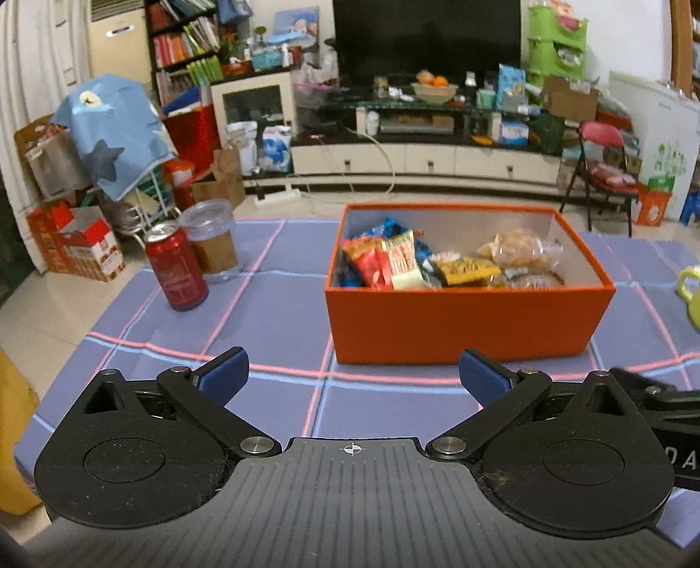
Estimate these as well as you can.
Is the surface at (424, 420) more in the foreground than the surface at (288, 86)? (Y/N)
Y.

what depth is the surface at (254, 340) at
1.2ft.

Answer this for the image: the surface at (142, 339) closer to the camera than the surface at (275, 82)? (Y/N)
Y.

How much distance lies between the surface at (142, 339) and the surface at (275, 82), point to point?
5.0ft.

